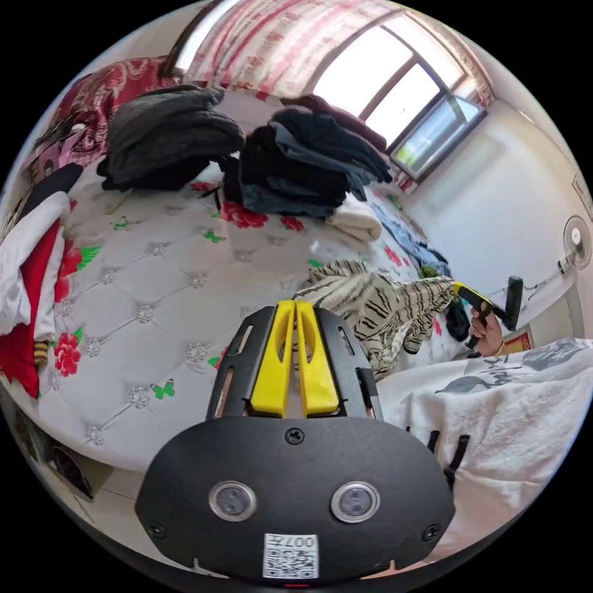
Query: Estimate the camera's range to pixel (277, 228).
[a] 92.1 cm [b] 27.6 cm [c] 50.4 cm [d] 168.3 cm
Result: c
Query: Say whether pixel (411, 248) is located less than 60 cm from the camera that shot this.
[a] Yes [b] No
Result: b
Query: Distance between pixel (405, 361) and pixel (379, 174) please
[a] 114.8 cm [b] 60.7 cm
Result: b
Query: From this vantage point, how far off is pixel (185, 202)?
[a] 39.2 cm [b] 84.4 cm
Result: a
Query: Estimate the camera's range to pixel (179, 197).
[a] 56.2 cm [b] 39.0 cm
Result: b
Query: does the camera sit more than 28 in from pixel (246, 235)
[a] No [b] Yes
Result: a
